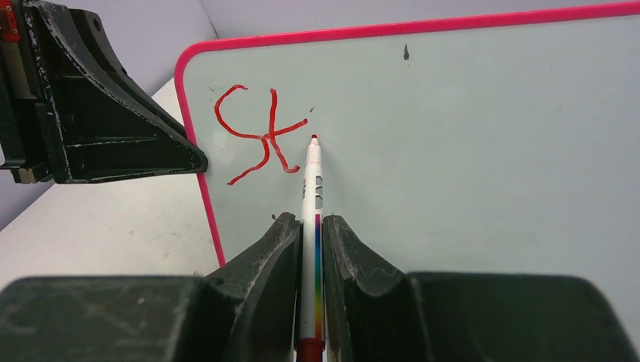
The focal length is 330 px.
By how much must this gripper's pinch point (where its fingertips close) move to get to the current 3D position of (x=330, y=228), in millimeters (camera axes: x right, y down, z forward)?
(8, -1, -31)

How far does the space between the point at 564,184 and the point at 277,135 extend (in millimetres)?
164

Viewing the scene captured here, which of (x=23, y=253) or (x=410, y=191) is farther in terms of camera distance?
(x=23, y=253)

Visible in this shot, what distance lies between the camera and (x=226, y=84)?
19.8 centimetres

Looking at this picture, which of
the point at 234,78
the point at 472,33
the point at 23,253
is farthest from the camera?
the point at 23,253

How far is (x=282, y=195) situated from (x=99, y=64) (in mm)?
139

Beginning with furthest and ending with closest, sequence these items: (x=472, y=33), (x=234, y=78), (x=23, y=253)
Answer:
1. (x=23, y=253)
2. (x=234, y=78)
3. (x=472, y=33)

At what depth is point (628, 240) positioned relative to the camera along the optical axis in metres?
0.179

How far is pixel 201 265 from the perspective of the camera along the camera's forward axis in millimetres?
424

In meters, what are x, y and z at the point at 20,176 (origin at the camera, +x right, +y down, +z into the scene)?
(-0.164, -0.002, 0.178)

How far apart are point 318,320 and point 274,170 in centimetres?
12.5

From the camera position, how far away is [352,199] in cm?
20.9

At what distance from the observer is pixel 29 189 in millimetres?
560

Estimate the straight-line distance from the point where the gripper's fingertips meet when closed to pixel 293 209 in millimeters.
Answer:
75

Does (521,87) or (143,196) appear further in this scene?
(143,196)

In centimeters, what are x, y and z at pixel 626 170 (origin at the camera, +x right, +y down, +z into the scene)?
(15.8, -0.5, 16.6)

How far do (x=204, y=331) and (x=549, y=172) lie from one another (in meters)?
0.198

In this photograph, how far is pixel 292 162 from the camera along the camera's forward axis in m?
0.208

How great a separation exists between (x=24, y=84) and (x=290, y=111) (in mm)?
140

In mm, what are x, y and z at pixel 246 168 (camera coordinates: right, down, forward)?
(-47, -8, 218)

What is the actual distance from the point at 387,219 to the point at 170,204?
393 millimetres

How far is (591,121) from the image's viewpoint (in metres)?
0.161

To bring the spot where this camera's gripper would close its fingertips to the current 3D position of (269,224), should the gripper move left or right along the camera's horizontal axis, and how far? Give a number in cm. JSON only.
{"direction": "left", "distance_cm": 3.1}

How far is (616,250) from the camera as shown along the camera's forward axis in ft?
0.599

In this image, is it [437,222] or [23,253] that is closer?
[437,222]

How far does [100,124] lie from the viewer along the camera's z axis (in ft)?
0.636

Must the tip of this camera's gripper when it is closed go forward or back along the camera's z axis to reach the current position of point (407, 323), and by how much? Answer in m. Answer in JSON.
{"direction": "back", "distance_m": 0.117}
